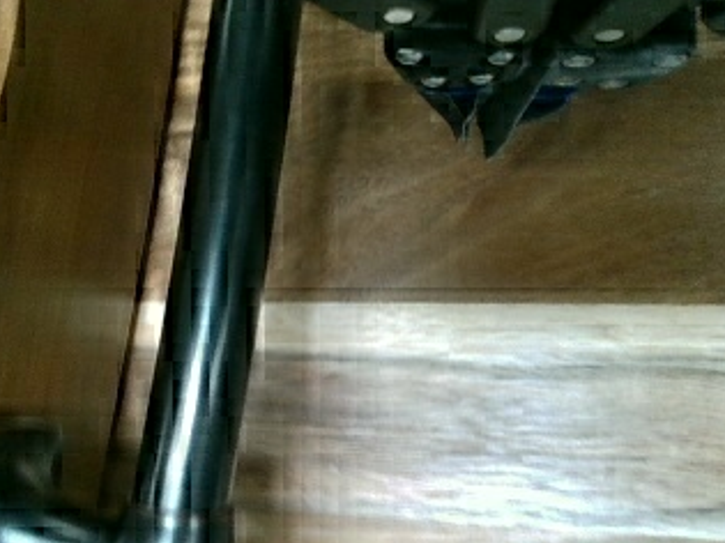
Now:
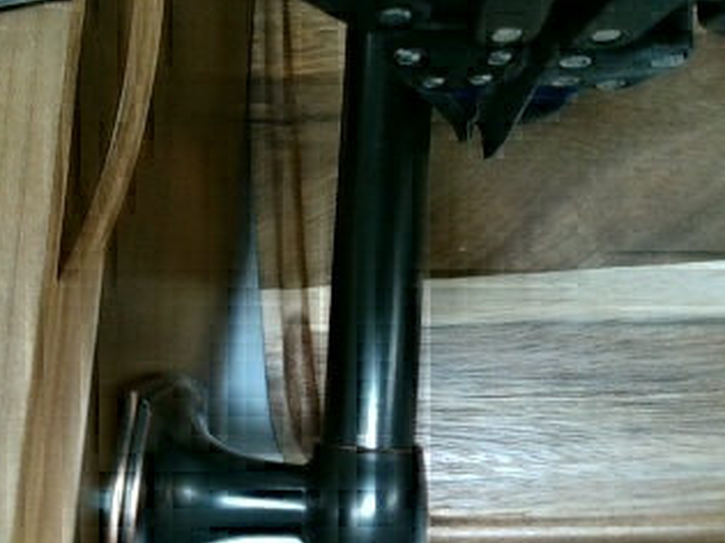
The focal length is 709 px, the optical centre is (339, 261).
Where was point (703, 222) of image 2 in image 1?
[419, 263]
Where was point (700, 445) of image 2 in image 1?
[392, 486]
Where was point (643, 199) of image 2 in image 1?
[365, 237]
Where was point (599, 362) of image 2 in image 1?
[306, 396]
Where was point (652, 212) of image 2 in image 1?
[373, 251]
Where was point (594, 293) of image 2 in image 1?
[310, 328]
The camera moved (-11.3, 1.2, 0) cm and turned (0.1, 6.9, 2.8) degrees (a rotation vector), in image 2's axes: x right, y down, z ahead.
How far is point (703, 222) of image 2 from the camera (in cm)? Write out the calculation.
Same point in image 1: (419, 263)
Lens distortion: small
Without the rotation = (419, 263) rotated by (-0.1, -6.9, -2.8) degrees = (333, 262)
Parallax in x = 333 - 703 = -370 px
Pixels from centre = 333 - 339 = -6 px
Depth = (focal length * move right - pixels from centre * move ahead) / parallax = (709 * (-11.3) - (-6) * 0) / (-370) = (-8011.7 - 0) / (-370) = -8011.7 / (-370) = 21.7 cm
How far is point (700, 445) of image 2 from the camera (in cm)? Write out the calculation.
Same point in image 1: (392, 486)
Lens distortion: small
Without the rotation = (392, 486) rotated by (-0.1, -6.9, -2.8) degrees = (317, 486)
Parallax in x = 317 - 700 = -383 px
Pixels from centre = 317 - 339 = -22 px
Depth = (focal length * move right - pixels from centre * move ahead) / parallax = (709 * (-11.3) - (-22) * 0) / (-383) = (-8011.7 - 0) / (-383) = -8011.7 / (-383) = 20.9 cm
